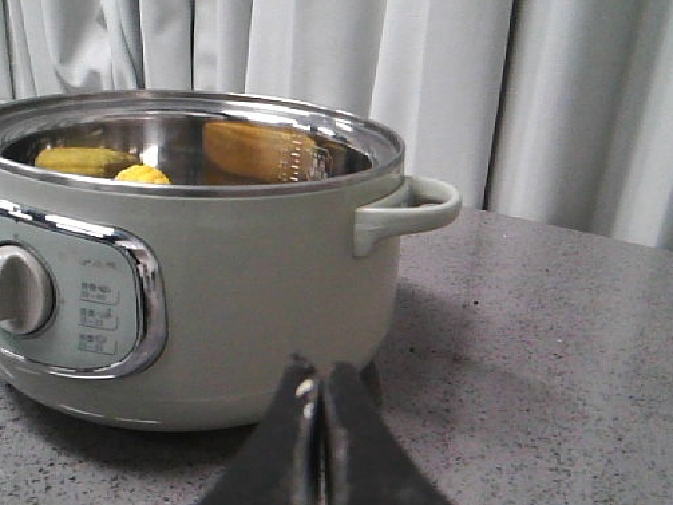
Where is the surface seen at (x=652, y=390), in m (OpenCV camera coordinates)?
(0.191, 0.083, 0.408)

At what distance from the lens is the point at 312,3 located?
746 millimetres

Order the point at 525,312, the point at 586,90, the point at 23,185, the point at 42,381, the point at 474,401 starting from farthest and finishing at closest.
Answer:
the point at 586,90 > the point at 525,312 > the point at 474,401 > the point at 42,381 > the point at 23,185

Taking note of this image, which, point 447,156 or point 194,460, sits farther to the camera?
point 447,156

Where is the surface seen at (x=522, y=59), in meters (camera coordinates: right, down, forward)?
(0.187, -0.194, 0.660)

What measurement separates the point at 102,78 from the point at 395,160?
742 millimetres

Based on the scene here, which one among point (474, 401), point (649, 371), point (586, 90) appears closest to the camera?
point (474, 401)

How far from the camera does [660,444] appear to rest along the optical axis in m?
0.359

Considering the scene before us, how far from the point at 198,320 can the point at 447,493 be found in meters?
0.140

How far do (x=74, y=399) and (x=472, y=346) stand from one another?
25.0 cm

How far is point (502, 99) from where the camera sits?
690 millimetres

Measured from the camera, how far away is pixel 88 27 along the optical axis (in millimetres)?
948

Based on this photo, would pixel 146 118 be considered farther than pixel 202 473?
Yes

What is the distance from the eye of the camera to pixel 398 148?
1.186 ft

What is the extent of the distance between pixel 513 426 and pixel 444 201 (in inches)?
5.04

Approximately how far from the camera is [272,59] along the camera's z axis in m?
0.776

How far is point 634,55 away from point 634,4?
4.8 cm

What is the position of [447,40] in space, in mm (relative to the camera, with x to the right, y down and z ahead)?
(114, -217, 671)

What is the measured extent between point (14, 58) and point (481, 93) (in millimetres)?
746

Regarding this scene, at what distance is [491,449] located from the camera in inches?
13.43

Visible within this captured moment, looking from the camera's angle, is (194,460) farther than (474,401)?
No

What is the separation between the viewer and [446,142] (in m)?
0.710

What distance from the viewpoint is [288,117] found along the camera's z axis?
459mm
